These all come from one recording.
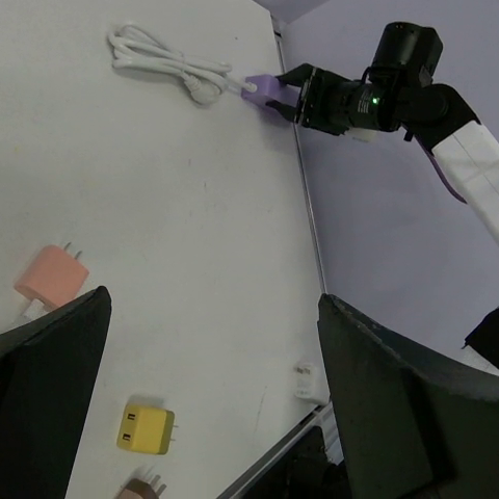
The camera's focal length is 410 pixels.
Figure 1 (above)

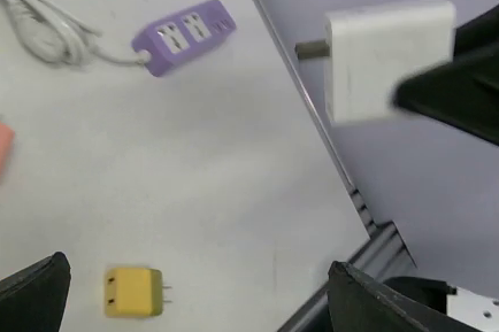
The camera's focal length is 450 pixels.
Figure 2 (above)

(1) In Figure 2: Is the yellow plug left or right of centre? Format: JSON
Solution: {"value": "left"}
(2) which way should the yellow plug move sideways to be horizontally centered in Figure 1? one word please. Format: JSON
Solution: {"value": "right"}
